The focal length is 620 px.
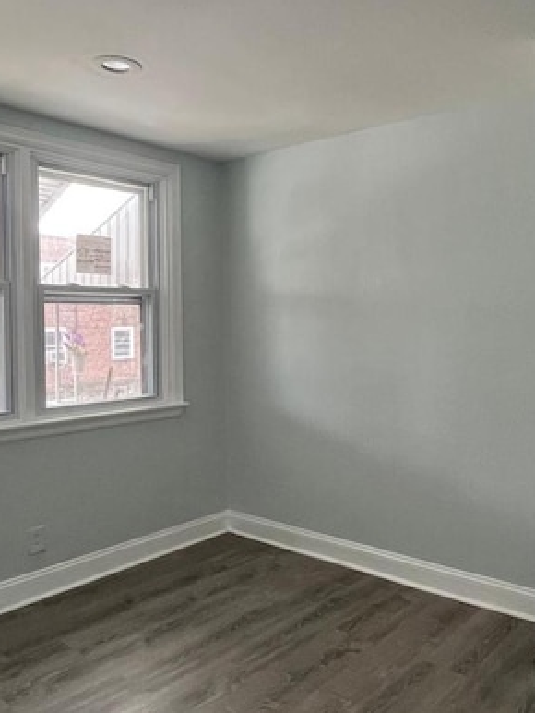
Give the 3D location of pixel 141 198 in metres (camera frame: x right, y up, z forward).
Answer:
(-0.75, 0.97, 3.89)

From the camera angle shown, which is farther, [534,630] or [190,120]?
[190,120]

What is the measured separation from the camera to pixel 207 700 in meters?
2.40

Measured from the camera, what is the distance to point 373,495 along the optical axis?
3.48 meters

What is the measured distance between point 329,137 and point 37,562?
2.77 metres

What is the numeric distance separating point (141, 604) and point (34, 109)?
2.52 m

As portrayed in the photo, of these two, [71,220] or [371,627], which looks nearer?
[371,627]

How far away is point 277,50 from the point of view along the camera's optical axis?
2386 mm

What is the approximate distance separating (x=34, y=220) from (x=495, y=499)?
272 cm

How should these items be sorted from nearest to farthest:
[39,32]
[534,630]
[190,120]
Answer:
1. [39,32]
2. [534,630]
3. [190,120]

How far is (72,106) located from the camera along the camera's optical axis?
3.13 metres

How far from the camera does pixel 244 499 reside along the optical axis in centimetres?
420

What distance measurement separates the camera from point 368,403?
11.4 feet

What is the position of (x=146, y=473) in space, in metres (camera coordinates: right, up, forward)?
(-0.69, -0.69, 3.84)

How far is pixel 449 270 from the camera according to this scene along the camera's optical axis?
10.1ft

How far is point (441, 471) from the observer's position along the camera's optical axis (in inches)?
125

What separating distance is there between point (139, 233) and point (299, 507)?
76.7 inches

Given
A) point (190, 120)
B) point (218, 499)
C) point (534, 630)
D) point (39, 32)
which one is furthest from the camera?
point (218, 499)

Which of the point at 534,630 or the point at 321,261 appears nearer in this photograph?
the point at 534,630

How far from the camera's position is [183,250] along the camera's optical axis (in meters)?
4.01

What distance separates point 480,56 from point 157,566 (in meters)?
3.13

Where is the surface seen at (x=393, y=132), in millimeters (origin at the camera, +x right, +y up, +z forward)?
(696, 1210, 3258)

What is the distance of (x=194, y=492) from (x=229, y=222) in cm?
178
